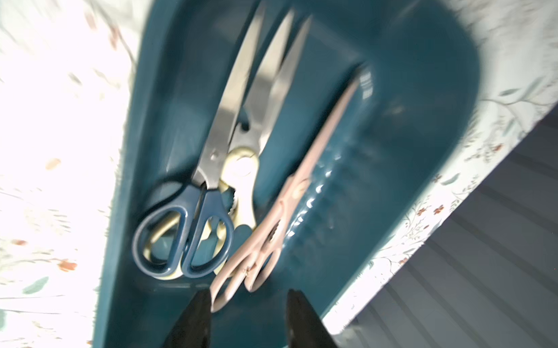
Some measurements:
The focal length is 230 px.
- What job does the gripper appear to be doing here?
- Handling scissors in a bin
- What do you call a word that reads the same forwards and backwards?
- A palindrome
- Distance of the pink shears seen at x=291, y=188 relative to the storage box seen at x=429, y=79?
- 4.0 inches
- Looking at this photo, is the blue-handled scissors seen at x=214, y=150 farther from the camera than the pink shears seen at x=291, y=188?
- no
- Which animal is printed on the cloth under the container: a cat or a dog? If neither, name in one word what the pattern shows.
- Leaves
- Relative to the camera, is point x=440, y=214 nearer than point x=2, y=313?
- no
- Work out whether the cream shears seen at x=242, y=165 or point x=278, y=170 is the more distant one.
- point x=278, y=170
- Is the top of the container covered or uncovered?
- Uncovered
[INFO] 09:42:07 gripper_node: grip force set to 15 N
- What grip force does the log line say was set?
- 15 N
